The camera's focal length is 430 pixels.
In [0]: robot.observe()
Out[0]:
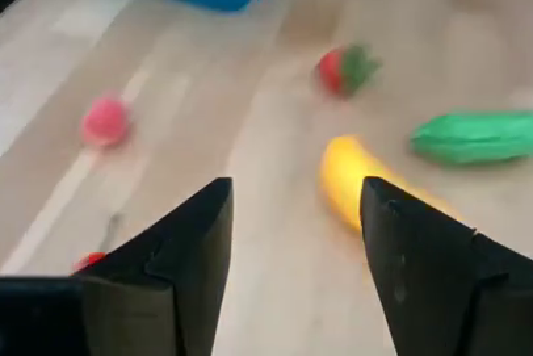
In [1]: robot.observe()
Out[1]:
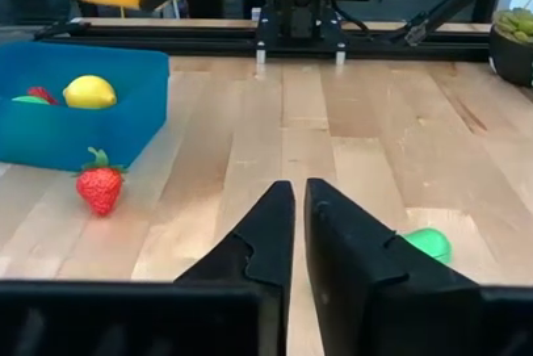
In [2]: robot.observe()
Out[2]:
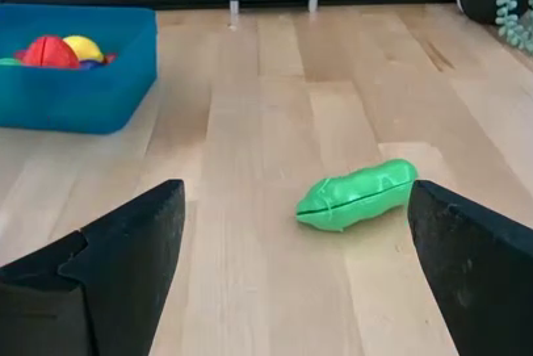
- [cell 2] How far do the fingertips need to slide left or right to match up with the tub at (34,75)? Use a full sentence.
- Lining my fingers up with the tub at (34,75) takes a sideways move of 18.6 cm left.
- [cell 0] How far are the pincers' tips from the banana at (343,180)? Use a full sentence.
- The Euclidean distance from the gripper fingertips to the banana at (343,180) is 13.5 cm.
